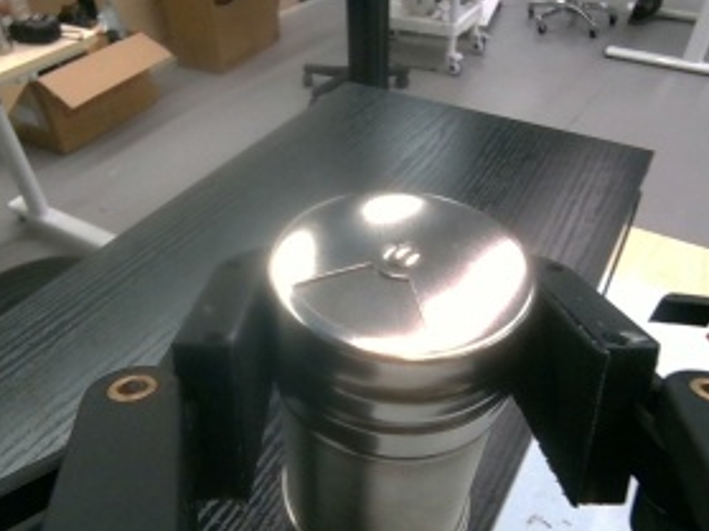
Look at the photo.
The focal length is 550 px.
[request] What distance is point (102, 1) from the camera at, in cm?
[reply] 229.0 centimeters from the camera.
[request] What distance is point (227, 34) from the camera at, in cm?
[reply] 253.7 centimeters from the camera.
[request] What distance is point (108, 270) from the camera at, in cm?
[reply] 23.6 centimeters from the camera.
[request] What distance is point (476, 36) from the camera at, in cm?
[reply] 266.0 centimeters from the camera.
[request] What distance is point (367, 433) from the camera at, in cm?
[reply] 7.6 centimeters from the camera.
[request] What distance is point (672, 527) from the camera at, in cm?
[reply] 6.7 centimeters from the camera.
